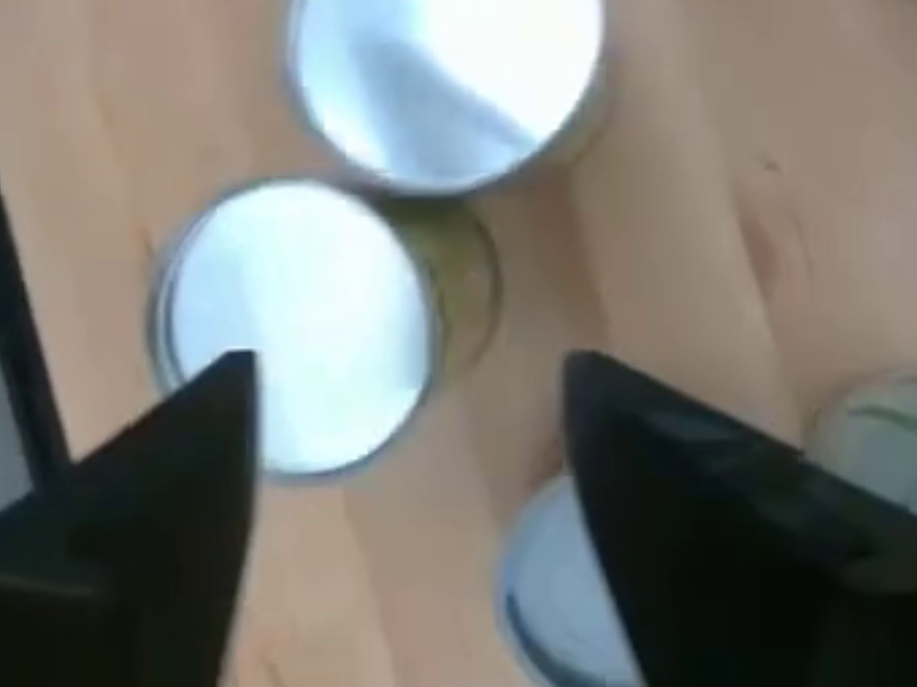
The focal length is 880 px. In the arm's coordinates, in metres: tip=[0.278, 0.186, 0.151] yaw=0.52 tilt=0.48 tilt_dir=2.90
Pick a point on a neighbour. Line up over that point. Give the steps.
Neighbour: pixel (298, 320)
Where the gripper would land: (569, 279)
Error right in the picture ≈ -0.045 m
Error up in the picture ≈ -0.003 m
Picture right, in the arm's axes = (cos(yaw), sin(yaw)) = (cos(0.52), sin(0.52)) = (0.868, 0.497)
Picture up, in the arm's axes = (-sin(yaw), cos(yaw)) = (-0.497, 0.868)
Move = error right × picture right + error up × picture up = -0.045 × (0.868, 0.497) + (-0.003) × (-0.497, 0.868) = (-0.038, -0.025) m
New position = tip + move = (0.278, 0.186) + (-0.038, -0.025) = (0.240, 0.161) m
Length of the move = √((-0.038)² + (-0.025)²) = 0.045 m
Lined up already (within 0.02 m)? 0.045 ≥ 0.02, so no
